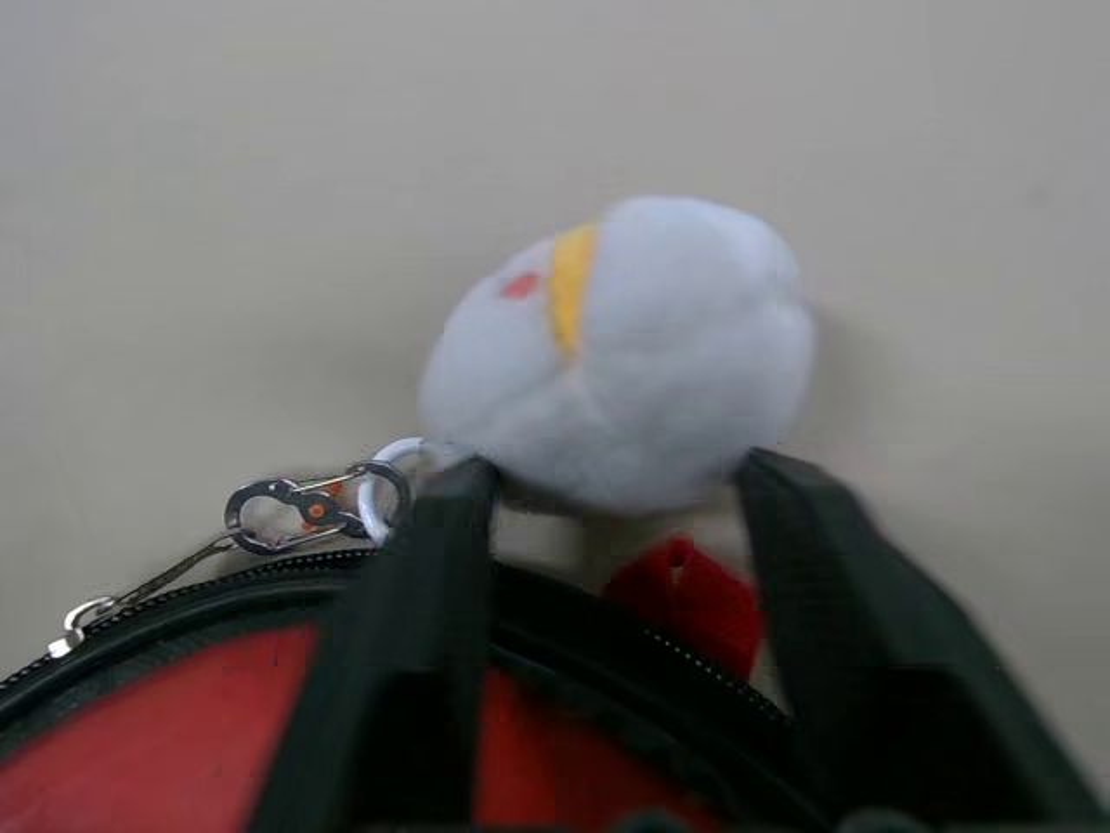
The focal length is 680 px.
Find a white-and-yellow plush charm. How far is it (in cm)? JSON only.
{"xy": [618, 365], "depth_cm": 8.9}
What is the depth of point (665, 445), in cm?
9.3
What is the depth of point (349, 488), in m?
0.127
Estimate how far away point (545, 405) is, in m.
0.092
